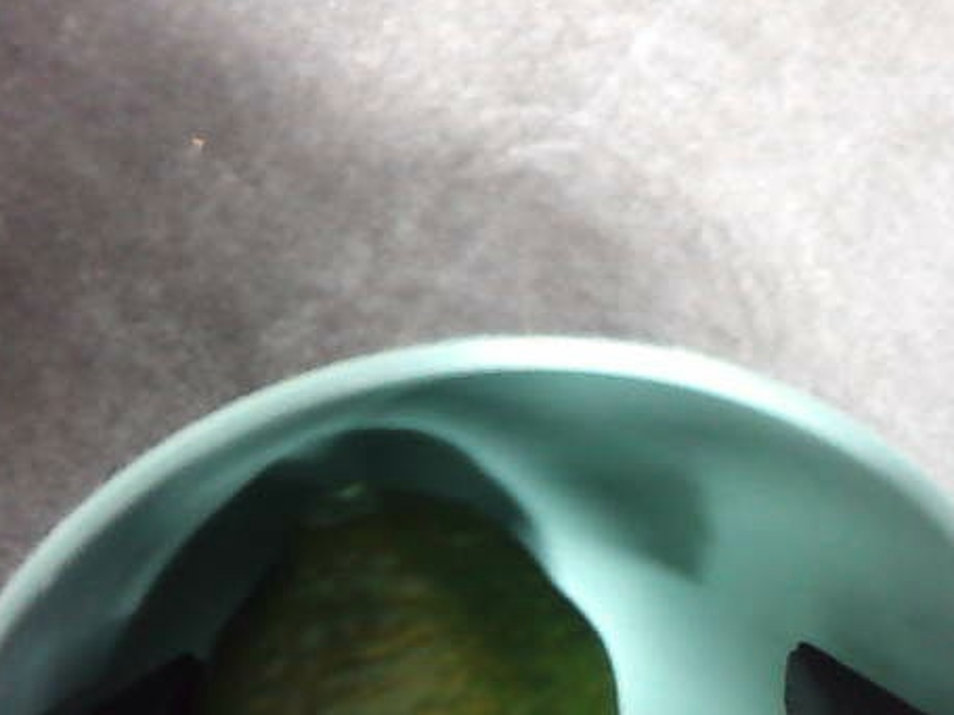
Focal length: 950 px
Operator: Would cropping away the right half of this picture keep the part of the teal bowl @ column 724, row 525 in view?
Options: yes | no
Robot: no
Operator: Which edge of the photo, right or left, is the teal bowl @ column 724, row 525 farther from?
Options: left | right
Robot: left
